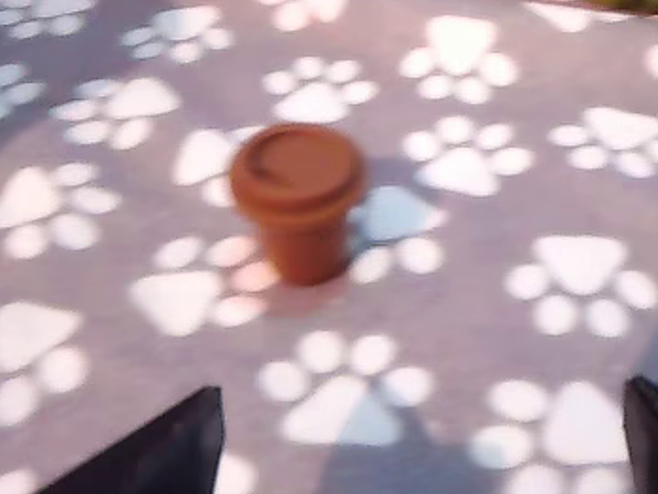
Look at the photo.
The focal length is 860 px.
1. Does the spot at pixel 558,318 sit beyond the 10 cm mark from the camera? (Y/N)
Y
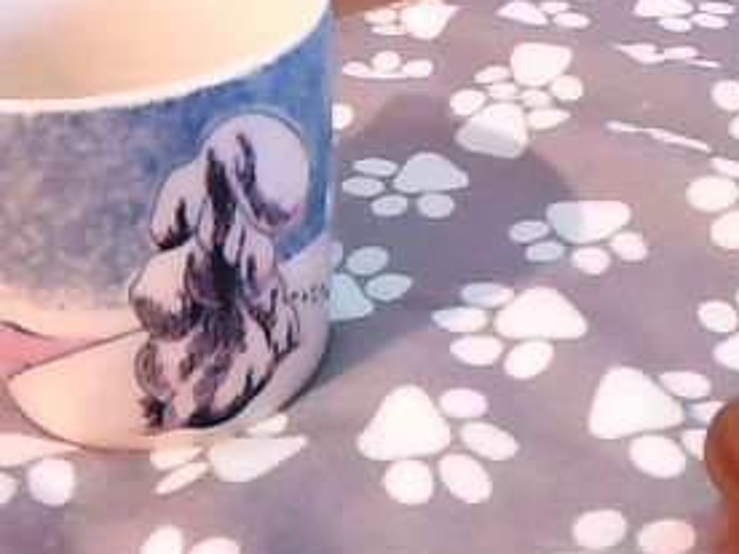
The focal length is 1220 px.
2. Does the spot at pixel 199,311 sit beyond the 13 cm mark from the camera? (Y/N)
Y
